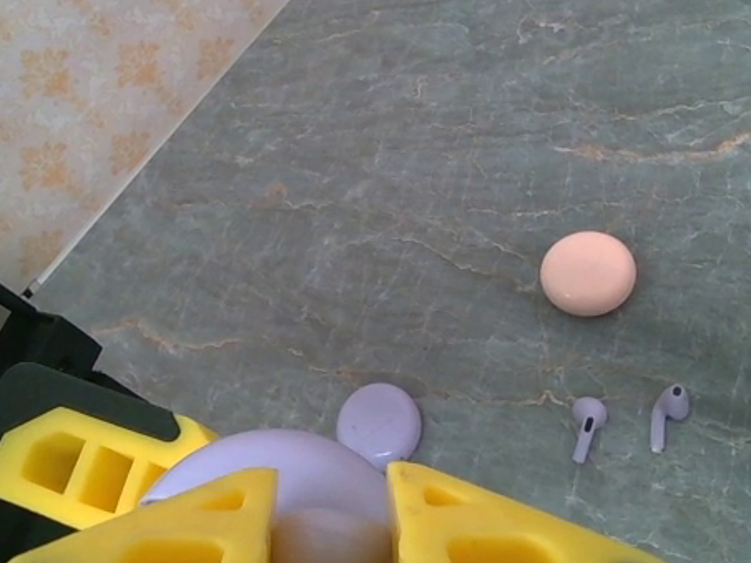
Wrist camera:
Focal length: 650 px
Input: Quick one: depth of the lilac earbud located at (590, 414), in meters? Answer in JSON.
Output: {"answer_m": 0.318}
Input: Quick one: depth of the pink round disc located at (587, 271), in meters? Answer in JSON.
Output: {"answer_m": 0.350}
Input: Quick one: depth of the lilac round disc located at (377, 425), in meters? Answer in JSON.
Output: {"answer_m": 0.360}
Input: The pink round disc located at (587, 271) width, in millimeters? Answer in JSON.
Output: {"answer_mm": 48}
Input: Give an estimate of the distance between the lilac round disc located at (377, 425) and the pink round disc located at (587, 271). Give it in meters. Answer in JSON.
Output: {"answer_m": 0.142}
